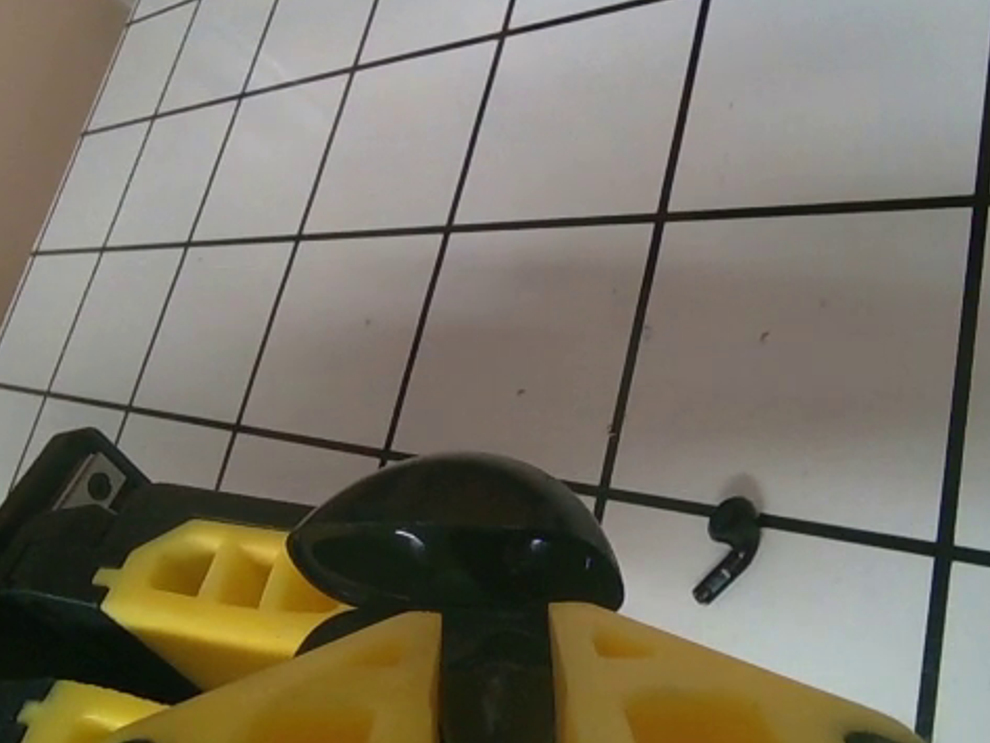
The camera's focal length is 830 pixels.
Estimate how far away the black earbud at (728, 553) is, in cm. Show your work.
True span ~ 2.8 cm
Opposite edges: (720, 592), (741, 499)
Span in the image = sqrt((741 - 720)**2 + (592 - 499)**2) = 95 px
Distance = focal length * true span / span in the image = 830 * 2.8 / 95 = 24.5 cm
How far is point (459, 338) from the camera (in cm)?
33.2
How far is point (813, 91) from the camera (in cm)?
27.7
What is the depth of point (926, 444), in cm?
22.1
